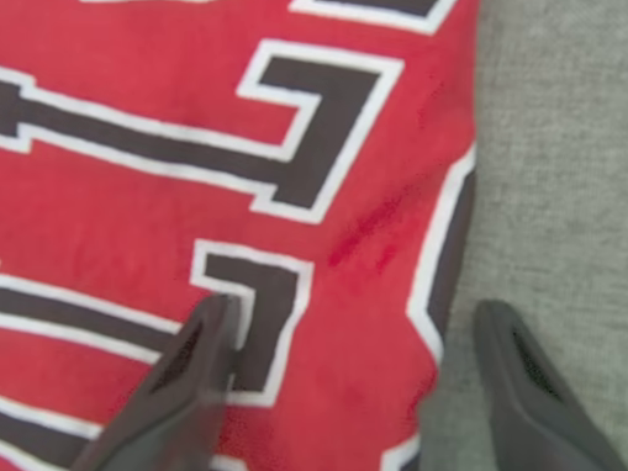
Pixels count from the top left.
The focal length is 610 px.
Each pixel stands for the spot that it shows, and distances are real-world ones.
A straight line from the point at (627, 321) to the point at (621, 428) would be 0.016 metres long.
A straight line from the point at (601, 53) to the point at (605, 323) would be 0.045 metres long.
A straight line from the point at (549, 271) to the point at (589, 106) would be 0.028 metres long.
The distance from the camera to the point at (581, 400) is 0.088 metres.
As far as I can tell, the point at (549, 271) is 0.093 metres from the camera.
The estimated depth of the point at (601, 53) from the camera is 0.099 metres.
